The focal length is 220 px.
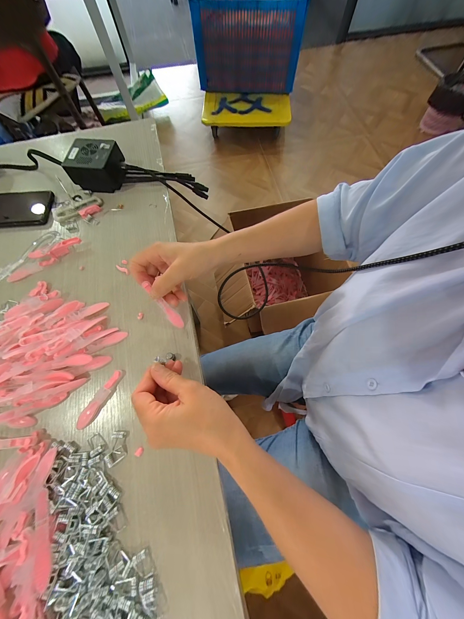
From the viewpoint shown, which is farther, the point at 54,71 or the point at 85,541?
the point at 54,71

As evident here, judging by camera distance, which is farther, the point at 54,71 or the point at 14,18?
the point at 54,71

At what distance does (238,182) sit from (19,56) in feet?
3.635

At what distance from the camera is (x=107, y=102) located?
5.064 ft

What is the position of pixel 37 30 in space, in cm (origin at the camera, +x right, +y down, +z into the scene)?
(-82.0, -117.6, 90.5)

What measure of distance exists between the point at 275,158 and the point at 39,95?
1.290 metres

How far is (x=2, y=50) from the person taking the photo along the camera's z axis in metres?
0.907

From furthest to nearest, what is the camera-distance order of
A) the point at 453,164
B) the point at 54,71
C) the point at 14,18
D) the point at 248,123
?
the point at 248,123 > the point at 54,71 > the point at 14,18 > the point at 453,164

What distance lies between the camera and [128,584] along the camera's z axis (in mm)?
212

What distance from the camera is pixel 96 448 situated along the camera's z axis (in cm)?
25.5

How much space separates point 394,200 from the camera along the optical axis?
22.9 centimetres

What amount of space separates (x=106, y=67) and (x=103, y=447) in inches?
90.60

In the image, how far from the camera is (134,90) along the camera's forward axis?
63.59 inches

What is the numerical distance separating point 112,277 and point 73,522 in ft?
0.968

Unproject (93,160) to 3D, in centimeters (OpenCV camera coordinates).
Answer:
(-23.3, -25.0, 36.1)

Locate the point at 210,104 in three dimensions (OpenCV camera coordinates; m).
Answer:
(-0.149, -1.419, 1.486)

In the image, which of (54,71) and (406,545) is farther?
(54,71)

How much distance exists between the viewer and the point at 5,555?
203mm

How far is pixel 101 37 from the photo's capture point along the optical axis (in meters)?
1.232

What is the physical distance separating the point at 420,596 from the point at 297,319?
0.575 m

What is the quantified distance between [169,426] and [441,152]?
0.349 metres

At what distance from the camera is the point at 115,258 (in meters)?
0.352

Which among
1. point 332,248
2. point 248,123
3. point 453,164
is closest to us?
point 453,164
